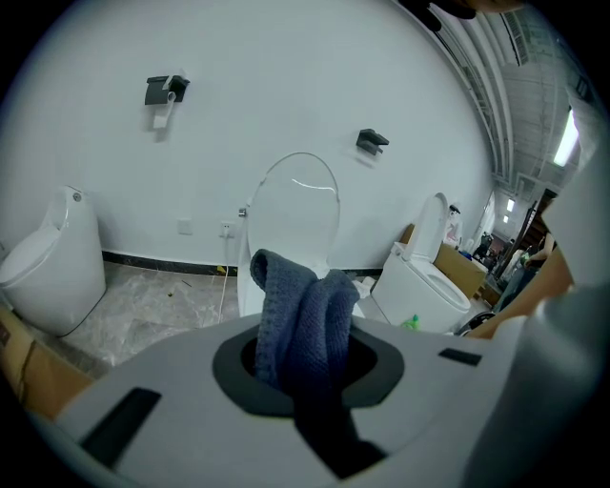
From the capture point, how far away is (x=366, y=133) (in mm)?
661

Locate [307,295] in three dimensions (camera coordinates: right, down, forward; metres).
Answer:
(0.002, 0.034, 0.085)

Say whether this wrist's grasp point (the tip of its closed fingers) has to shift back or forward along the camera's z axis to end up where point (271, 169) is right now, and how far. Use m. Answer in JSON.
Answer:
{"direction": "forward", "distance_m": 0.316}

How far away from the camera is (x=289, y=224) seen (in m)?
0.505

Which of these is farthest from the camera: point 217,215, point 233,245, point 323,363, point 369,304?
point 369,304

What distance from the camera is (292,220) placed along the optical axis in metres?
0.505

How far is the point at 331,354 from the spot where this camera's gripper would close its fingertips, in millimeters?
44

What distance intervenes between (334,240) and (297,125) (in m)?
0.590

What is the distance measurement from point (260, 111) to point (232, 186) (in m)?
0.386

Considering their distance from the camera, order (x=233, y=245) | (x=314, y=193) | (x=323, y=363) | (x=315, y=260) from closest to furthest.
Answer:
1. (x=323, y=363)
2. (x=314, y=193)
3. (x=315, y=260)
4. (x=233, y=245)

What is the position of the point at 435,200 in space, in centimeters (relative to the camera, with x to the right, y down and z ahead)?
(92.8, -28.6, 79.5)

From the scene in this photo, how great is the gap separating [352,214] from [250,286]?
2.690ft

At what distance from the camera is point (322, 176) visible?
0.491m

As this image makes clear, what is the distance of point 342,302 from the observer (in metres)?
0.086

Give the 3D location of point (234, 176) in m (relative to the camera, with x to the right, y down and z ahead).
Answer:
(-0.342, -0.317, 0.638)

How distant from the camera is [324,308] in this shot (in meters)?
0.080

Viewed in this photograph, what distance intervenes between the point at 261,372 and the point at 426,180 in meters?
1.611

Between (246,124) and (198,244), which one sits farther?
(198,244)

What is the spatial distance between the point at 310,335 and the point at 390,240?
1.424 meters

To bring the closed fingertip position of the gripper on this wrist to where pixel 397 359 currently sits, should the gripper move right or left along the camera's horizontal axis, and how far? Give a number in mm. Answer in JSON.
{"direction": "right", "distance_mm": 34}

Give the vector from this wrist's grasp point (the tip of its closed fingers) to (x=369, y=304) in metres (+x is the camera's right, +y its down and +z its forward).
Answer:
(0.499, 0.445, 0.905)

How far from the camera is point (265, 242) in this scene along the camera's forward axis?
49.2 centimetres

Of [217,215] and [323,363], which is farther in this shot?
[217,215]

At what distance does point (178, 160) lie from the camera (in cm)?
50.2

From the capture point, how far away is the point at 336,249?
107.9 cm

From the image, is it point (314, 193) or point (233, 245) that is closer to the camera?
point (314, 193)

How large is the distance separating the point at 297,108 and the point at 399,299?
128.9 cm
